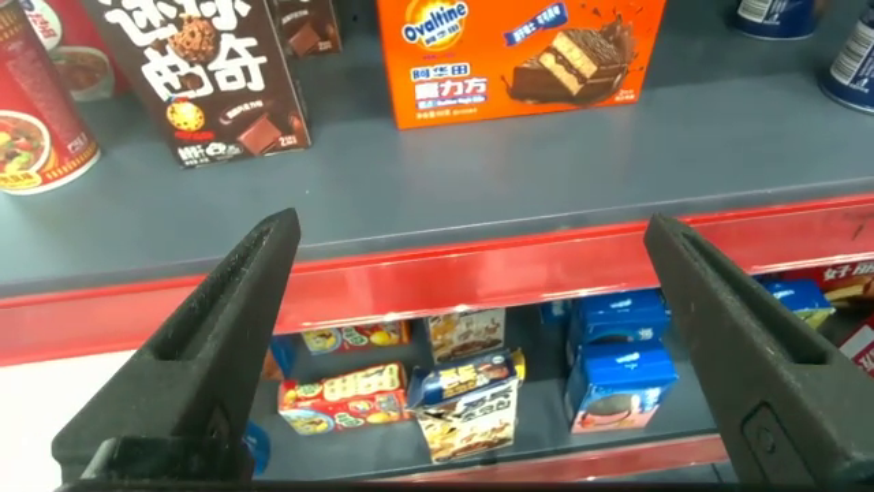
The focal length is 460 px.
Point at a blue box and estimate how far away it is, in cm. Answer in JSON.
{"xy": [623, 375], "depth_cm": 50.7}
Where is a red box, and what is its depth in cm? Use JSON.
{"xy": [353, 401], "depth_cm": 54.1}
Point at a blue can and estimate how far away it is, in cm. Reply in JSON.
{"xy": [844, 82], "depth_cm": 31.4}
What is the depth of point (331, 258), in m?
0.25
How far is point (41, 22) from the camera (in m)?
0.33
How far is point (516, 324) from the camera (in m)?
0.68
